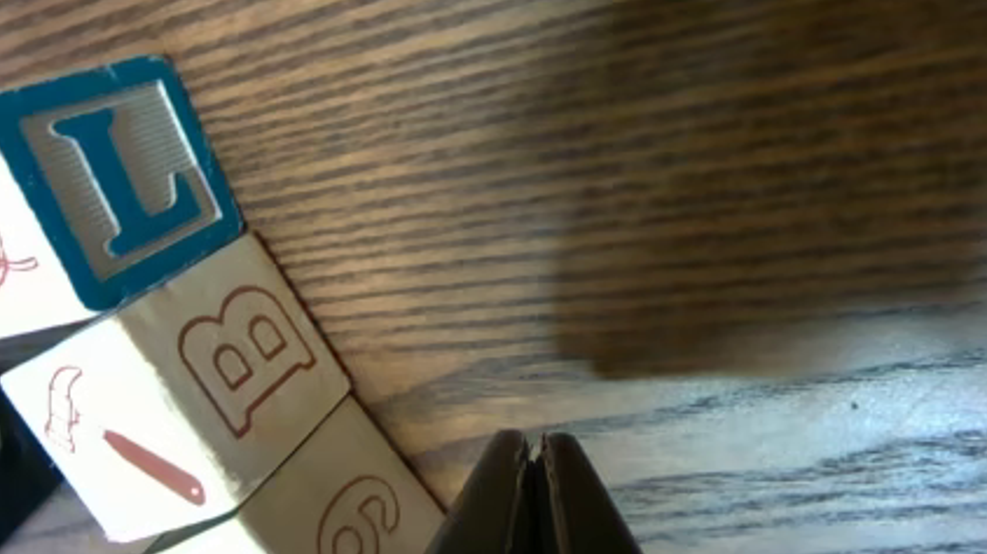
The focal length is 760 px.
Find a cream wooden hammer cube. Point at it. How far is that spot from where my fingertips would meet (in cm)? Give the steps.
Where the fingertips would meet: pixel (529, 473), depth ~ 9.5 cm
Cream wooden hammer cube: pixel (176, 398), depth ~ 9.9 cm
Forward = object depth - fingertip depth = 9.9 - 9.5 = 0.4 cm
Right of the fingertips ~ -4.6 cm
Down from the fingertips ~ -0.8 cm
Total distance = sqrt(forward**2 + right**2 + down**2) = sqrt(0.4**2 + (-4.6)**2 + (-0.8)**2) = 4.7 cm
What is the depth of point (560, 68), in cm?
9.4
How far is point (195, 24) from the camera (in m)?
0.111
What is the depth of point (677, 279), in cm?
9.9
